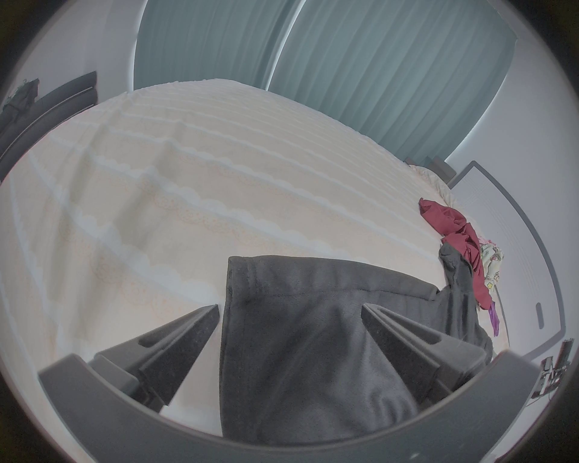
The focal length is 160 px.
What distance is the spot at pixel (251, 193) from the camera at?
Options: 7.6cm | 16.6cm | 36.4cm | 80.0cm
16.6cm
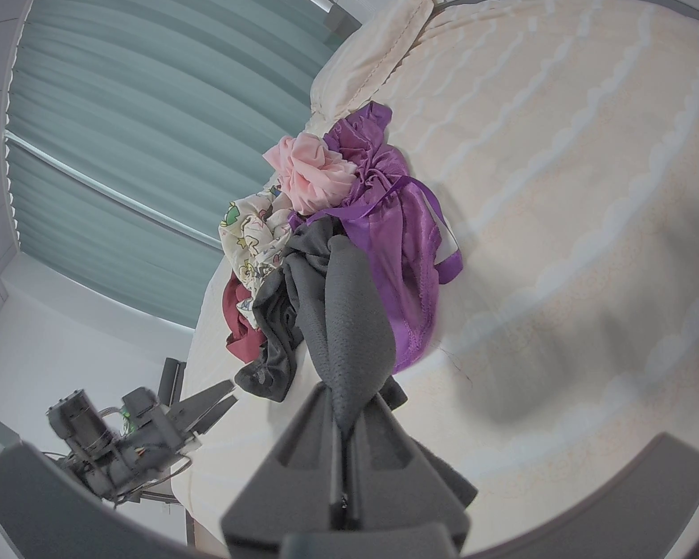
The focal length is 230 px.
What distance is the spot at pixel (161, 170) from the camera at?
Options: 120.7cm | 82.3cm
120.7cm
